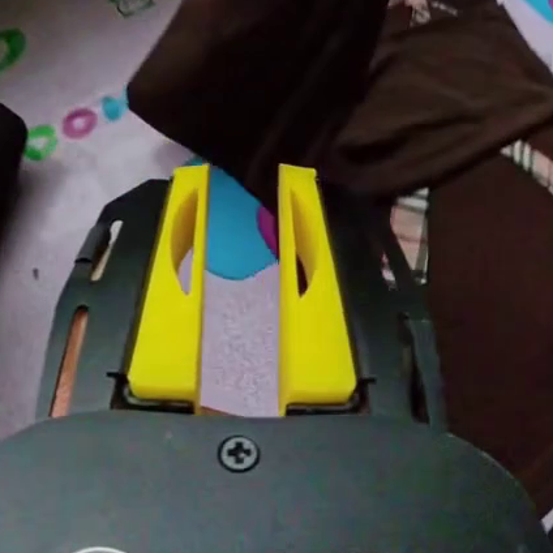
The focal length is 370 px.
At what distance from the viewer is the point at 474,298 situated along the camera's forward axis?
0.356 metres

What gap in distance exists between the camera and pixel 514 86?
39.9 cm

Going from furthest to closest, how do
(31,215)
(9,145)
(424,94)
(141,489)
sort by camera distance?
(424,94) > (31,215) > (9,145) > (141,489)

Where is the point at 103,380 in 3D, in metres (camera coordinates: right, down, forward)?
(-0.032, 0.021, 0.065)

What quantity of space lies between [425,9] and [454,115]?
0.185 meters

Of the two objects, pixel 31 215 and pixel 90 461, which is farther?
pixel 31 215

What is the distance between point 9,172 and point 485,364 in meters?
0.504

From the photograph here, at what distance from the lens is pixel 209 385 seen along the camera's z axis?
1.065 feet

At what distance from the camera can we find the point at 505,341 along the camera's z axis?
0.353 m

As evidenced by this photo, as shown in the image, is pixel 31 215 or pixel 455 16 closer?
pixel 31 215

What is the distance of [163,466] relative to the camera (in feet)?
0.167

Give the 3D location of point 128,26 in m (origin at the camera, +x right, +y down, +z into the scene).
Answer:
(-0.184, -0.307, 0.361)

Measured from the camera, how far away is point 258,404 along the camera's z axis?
327 millimetres

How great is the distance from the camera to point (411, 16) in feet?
1.327

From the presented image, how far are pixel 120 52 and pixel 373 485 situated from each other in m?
0.467

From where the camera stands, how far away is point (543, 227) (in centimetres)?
37.6

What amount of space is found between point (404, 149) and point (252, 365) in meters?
0.265

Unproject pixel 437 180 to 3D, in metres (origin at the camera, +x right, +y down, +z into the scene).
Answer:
(0.174, -0.093, 0.367)

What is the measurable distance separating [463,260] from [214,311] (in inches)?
9.92

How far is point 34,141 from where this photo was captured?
330 millimetres

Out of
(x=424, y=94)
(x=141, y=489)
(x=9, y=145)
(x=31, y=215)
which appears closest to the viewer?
(x=141, y=489)

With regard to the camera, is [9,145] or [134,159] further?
[134,159]

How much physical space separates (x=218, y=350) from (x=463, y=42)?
493 mm
